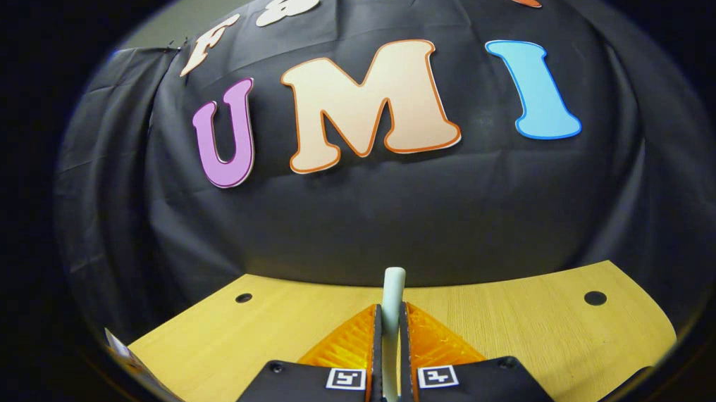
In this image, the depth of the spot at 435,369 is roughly 5.6 cm.
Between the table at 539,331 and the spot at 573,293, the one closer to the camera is the table at 539,331.
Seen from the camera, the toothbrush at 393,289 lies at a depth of 13.5 cm.
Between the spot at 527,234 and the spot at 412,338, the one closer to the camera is the spot at 412,338.
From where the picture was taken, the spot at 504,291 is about 36.8 cm away.
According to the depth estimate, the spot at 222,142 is 52.9 cm from the camera.
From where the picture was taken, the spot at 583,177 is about 30.1 cm away.
